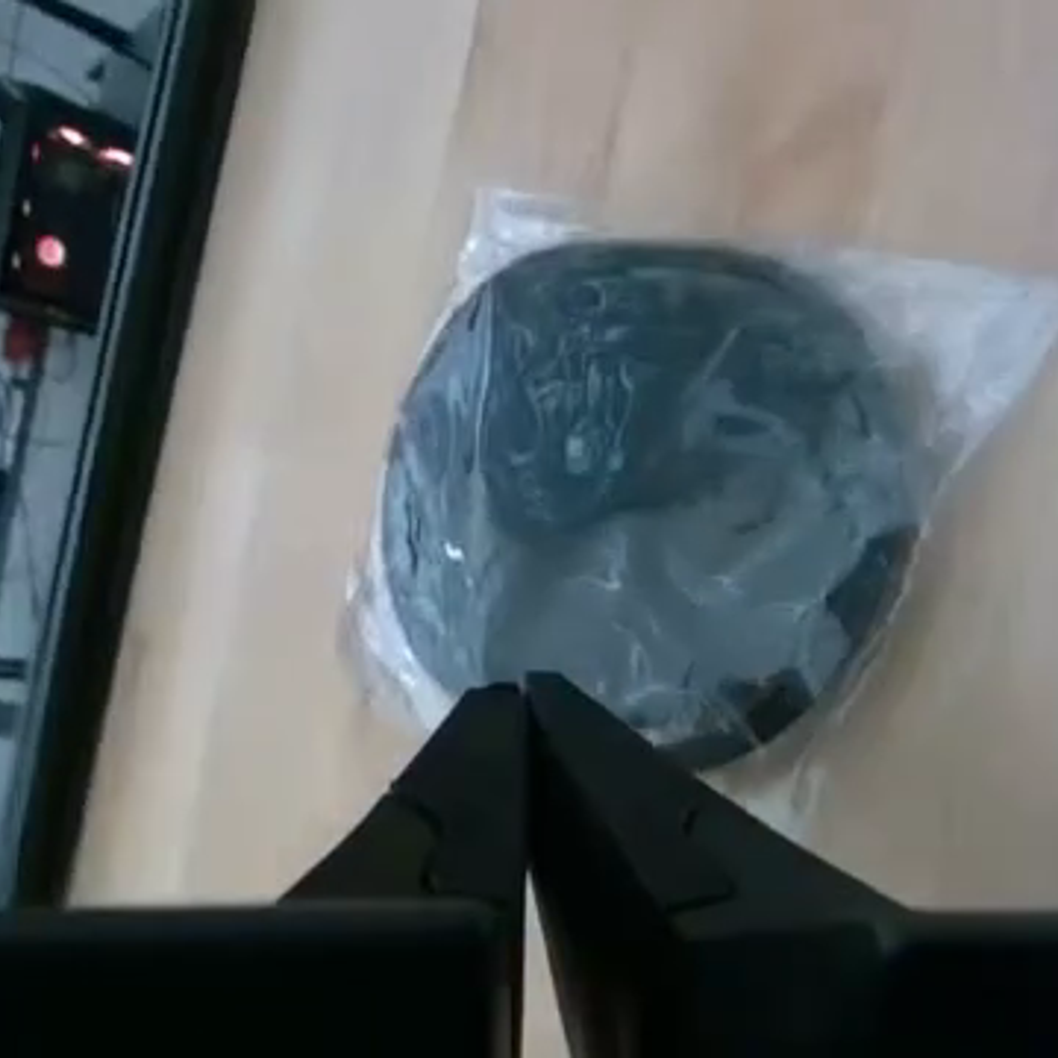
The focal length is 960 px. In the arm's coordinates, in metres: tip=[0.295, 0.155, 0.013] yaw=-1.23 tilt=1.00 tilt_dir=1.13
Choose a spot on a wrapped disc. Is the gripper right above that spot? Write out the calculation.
Wrapped disc: pixel (671, 483)
Going straight down, the gripper lands at: (658, 721)
Offset right in the picture: about 0.016 m
Offset up in the picture: about 0.025 m
Picture right, in the arm's axes = (cos(yaw), sin(yaw)) = (cos(-1.23), sin(-1.23)) = (0.334, -0.942)
Picture up, in the arm's axes = (-sin(yaw), cos(yaw)) = (0.942, 0.334)
Move = offset right * picture right + offset up * picture up = 0.016 * (0.334, -0.942) + 0.025 * (0.942, 0.334) = (0.029, -0.007) m
Target = tip + move = (0.295, 0.155) + (0.029, -0.007) = (0.324, 0.148) m
Distance to move = sqrt(0.029^2 + (-0.007)^2) = 0.030 m
Lined up (within 0.02 m)? 0.030 >= 0.02, so no
